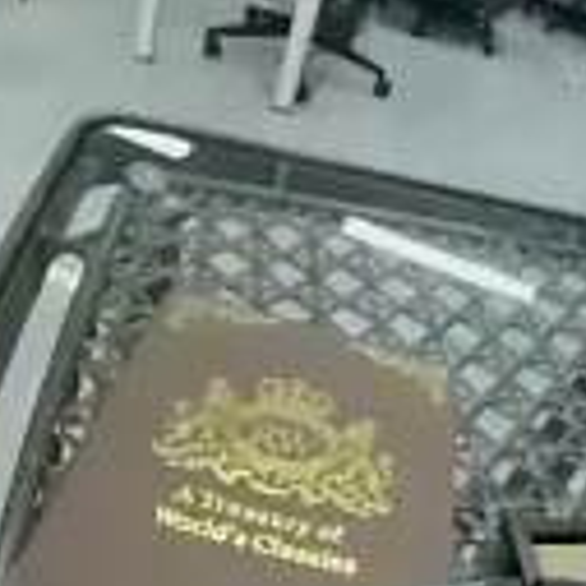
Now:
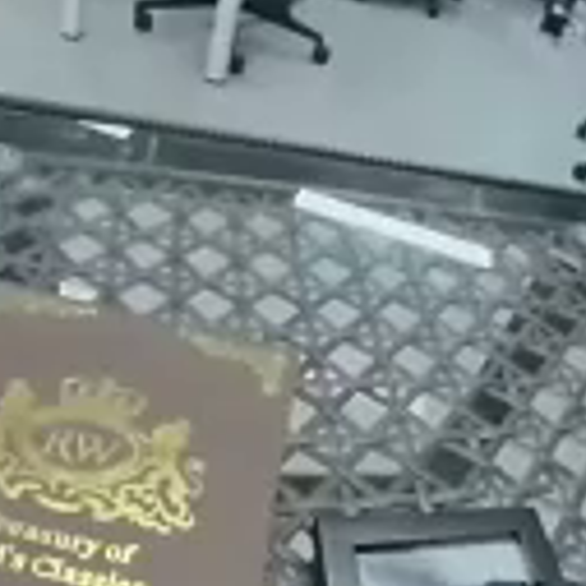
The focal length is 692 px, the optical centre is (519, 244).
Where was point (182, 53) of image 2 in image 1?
[250, 80]
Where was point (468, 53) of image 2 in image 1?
[521, 92]
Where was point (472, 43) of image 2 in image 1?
[526, 83]
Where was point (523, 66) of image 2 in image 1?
[575, 107]
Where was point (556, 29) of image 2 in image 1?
out of view
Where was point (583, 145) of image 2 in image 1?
out of view
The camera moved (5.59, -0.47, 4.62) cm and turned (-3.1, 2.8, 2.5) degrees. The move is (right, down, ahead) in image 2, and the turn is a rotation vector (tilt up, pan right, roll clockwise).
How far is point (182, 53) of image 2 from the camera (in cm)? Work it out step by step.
Match in image 1: (250, 80)
Lens distortion: too large to triangulate
Depth ≈ 207.0 cm
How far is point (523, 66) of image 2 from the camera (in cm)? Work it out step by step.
Match in image 1: (575, 107)
Lens distortion: small
With the camera's turn undone = (575, 107) rotated by (3.1, -2.8, -2.5) degrees = (535, 66)
Shift in x = 535 − 523 = 12 px
Pixels from centre = 535 − 519 = 16 px
Depth = (focal length × move right − pixels from centre × move ahead) ÷ shift = (692 × 5.59 − 16 × 4.62) ÷ 12 = (3868.28 − 73.92) ÷ 12 = 3794.36 ÷ 12 = 316.2 cm
